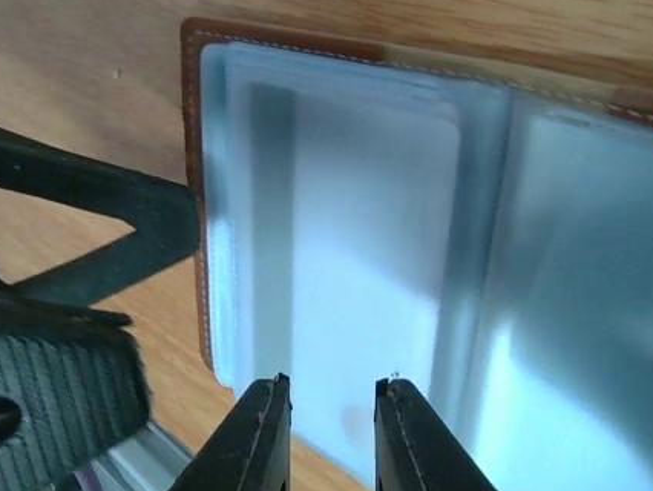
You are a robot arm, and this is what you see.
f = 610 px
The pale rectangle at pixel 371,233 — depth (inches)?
4.6 in

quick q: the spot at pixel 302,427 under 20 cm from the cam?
Yes

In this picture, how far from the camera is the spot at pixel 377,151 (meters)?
0.111 m

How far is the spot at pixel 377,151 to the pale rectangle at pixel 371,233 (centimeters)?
1.7 cm

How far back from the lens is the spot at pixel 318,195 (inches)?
4.9 in

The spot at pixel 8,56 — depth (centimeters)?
21.6 cm

